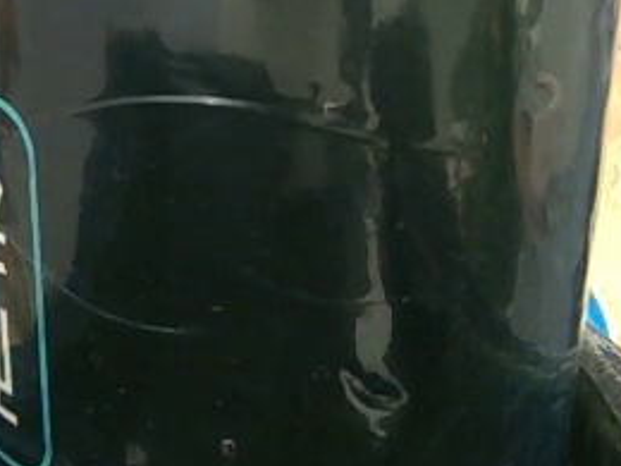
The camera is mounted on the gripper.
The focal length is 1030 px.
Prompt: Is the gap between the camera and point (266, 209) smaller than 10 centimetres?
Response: Yes

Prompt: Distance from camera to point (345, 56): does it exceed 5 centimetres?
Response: Yes

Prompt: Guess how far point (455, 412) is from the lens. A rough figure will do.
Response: 9 centimetres

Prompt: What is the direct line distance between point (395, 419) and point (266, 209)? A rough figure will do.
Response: 2 centimetres

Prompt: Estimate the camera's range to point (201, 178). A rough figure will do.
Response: 7 centimetres

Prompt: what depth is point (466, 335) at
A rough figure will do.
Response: 8 centimetres

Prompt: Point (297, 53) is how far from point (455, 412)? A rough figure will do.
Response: 3 centimetres

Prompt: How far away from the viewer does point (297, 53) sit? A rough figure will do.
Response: 7 centimetres

